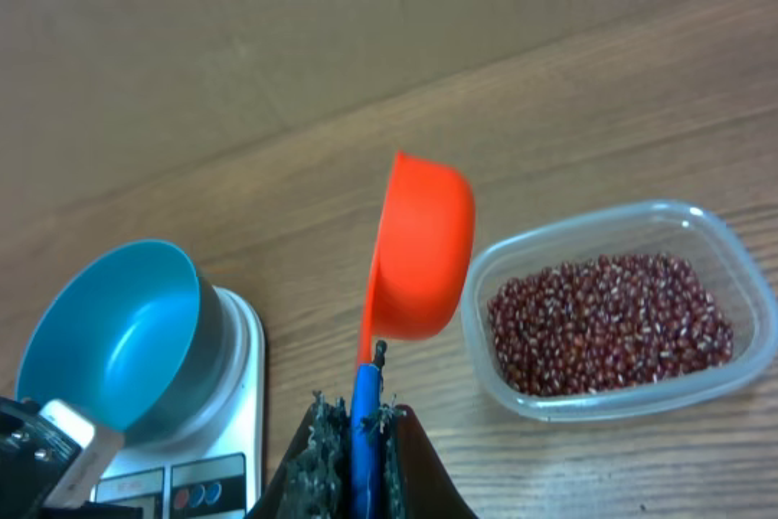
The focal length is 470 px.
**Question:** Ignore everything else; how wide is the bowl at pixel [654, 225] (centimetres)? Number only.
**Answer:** 15.8

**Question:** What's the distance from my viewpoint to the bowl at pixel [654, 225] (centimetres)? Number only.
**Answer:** 29.1

